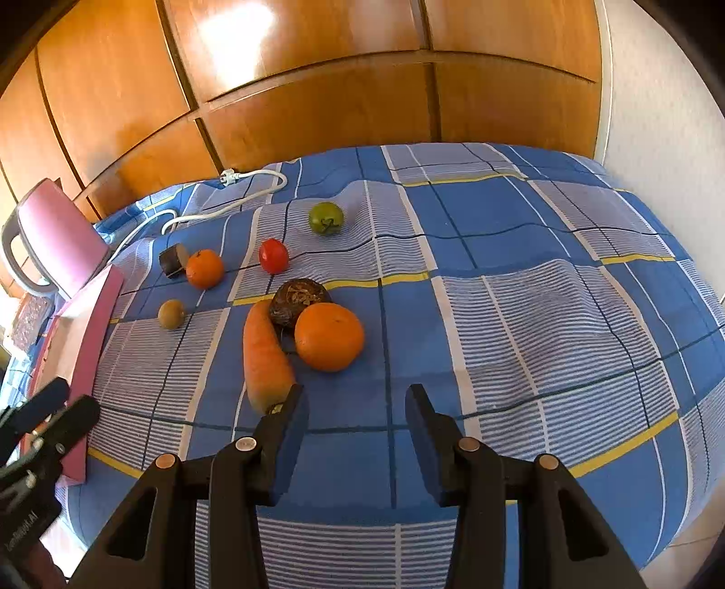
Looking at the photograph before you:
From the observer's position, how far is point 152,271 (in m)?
0.29

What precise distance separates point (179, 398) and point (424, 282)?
19.5 centimetres

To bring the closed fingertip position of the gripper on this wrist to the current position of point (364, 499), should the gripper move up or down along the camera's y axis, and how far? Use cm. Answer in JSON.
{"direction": "down", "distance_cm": 5.0}

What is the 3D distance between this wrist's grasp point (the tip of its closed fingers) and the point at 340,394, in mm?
24

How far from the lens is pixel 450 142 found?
390 mm

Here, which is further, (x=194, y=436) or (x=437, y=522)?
(x=194, y=436)

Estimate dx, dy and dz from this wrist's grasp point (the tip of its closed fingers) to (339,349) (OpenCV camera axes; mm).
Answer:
(-10, -19, 18)

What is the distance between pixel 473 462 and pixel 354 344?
9.4 cm

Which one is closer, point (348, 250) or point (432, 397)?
point (432, 397)

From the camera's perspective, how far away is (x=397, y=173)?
31.0 centimetres

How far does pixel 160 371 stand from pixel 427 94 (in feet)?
1.64

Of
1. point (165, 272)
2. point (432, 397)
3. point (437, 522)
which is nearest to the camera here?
point (437, 522)

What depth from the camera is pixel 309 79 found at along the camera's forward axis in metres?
0.30

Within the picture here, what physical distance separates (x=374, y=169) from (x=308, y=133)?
0.16m

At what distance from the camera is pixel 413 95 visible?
0.33 metres

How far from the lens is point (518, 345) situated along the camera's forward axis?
0.481ft

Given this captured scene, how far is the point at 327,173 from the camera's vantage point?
0.34 metres

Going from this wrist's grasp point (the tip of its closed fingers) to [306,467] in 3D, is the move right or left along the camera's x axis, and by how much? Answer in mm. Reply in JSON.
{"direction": "left", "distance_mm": 27}

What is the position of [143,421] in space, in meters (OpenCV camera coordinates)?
(-0.160, 0.079, 0.153)

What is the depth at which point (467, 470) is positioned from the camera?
0.218 feet

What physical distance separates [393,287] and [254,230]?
171 mm

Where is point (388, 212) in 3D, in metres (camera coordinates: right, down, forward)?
(0.030, -0.096, 0.246)

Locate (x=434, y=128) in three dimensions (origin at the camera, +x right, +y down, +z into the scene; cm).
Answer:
(13.1, -31.2, 37.4)

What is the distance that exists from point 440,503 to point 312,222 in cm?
23.5

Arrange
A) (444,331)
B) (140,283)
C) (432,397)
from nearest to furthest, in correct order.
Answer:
(432,397) → (444,331) → (140,283)

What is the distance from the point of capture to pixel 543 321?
0.496 feet
